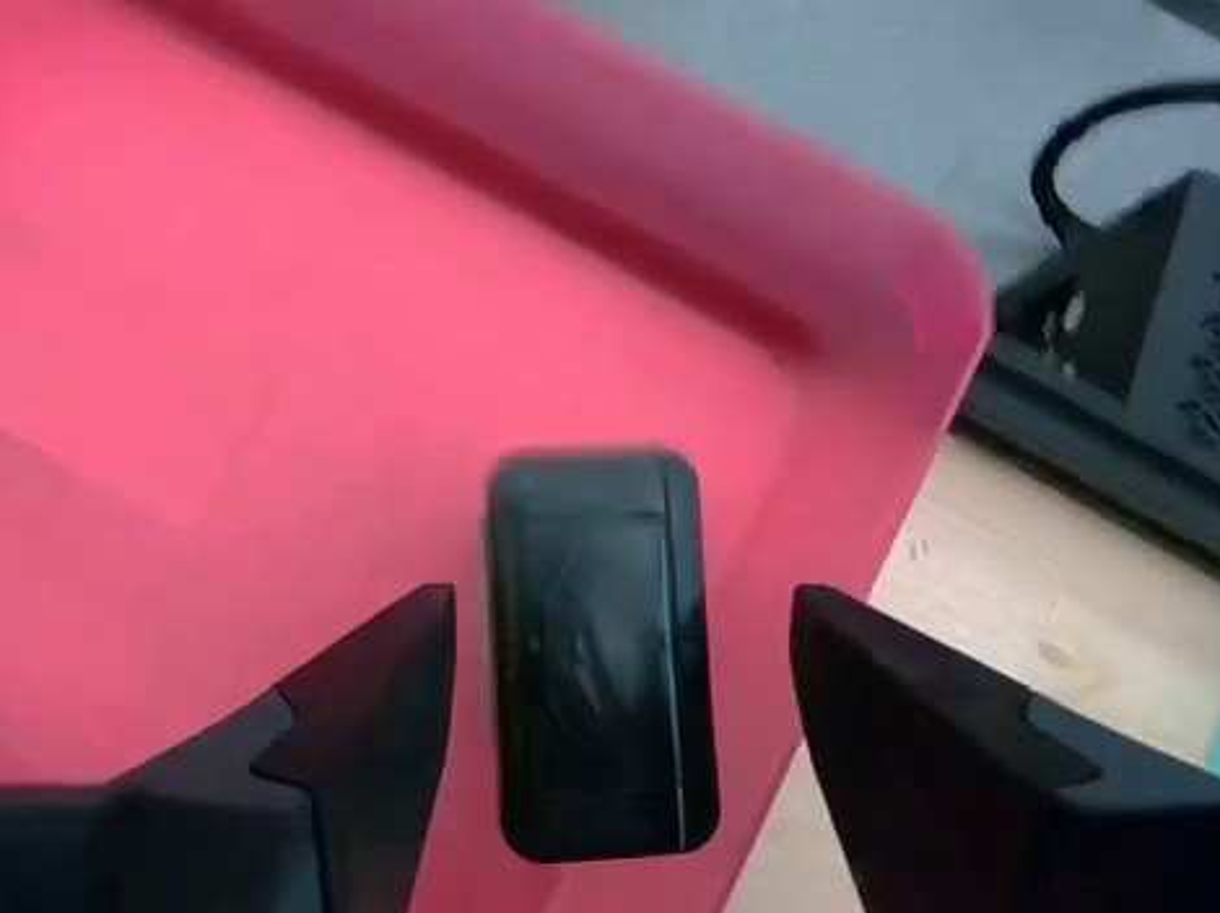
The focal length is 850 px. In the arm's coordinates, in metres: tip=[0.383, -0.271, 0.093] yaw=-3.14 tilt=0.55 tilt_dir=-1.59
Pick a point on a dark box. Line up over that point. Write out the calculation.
Dark box: pixel (595, 647)
Going straight down, the gripper lands at: (622, 615)
Gap right in the picture ≈ -0.004 m
Gap up in the picture ≈ -0.004 m
Picture right, in the arm's axes = (cos(yaw), sin(yaw)) = (cos(-3.14), sin(-3.14)) = (-1.000, -0.002)
Picture up, in the arm's axes = (-sin(yaw), cos(yaw)) = (0.002, -1.000)
Move = gap right * picture right + gap up * picture up = -0.004 * (-1.000, -0.002) + (-0.004) * (0.002, -1.000) = (0.004, 0.004) m
New position = tip + move = (0.383, -0.271) + (0.004, 0.004) = (0.387, -0.267) m
Length of the move = sqrt(0.004^2 + 0.004^2) = 0.006 m
Lined up to begin with (within 0.02 m)? 0.006 < 0.02, so yes
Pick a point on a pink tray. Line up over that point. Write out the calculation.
Pink tray: pixel (99, 444)
Going straight down, the gripper lands at: (622, 615)
Gap right in the picture ≈ -0.115 m
Gap up in the picture ≈ 0.041 m
Picture right, in the arm's axes = (cos(yaw), sin(yaw)) = (cos(-3.14), sin(-3.14)) = (-1.000, -0.002)
Picture up, in the arm's axes = (-sin(yaw), cos(yaw)) = (0.002, -1.000)
Move = gap right * picture right + gap up * picture up = -0.115 * (-1.000, -0.002) + 0.041 * (0.002, -1.000) = (0.115, -0.041) m
New position = tip + move = (0.383, -0.271) + (0.115, -0.041) = (0.498, -0.312) m
Length of the move = sqrt(0.115^2 + (-0.041)^2) = 0.122 m
Lined up to begin with (within 0.02 m)? 0.122 >= 0.02, so no
